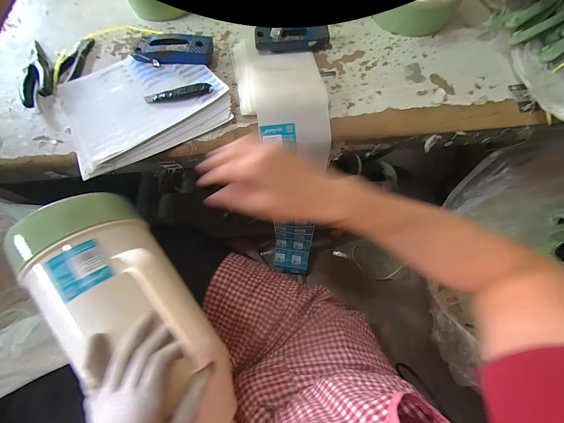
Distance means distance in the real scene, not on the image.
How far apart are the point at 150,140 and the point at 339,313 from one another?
0.434 metres

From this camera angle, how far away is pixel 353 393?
24.8 centimetres

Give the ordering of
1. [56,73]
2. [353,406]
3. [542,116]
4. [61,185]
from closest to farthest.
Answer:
[353,406] < [542,116] < [56,73] < [61,185]

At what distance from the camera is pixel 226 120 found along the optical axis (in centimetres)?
38.5

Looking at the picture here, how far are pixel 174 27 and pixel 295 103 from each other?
1.083ft

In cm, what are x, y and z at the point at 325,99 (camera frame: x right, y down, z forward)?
(6.9, -17.7, 38.0)

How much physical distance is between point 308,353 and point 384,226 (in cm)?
24.7

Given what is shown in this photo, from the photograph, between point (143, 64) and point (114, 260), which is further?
point (143, 64)

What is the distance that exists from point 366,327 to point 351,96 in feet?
1.379

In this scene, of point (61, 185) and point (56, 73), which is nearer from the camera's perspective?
point (56, 73)

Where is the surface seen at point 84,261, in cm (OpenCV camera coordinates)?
(-23.6, 6.0, 28.7)

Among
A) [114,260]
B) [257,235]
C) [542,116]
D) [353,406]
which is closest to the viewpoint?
[353,406]

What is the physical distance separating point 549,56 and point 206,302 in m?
0.710

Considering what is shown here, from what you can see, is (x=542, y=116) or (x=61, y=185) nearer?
(x=542, y=116)

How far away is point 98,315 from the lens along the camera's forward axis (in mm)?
281

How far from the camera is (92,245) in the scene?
0.985 ft

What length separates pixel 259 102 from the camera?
0.373 m

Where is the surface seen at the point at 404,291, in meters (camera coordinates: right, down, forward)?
(0.410, 0.271, 0.808)

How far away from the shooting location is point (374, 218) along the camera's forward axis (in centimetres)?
24.5

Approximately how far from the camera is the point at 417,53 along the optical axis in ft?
1.432

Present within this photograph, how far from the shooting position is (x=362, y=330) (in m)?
0.443

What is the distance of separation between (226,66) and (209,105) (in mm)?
115

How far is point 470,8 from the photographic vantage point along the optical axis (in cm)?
47.3
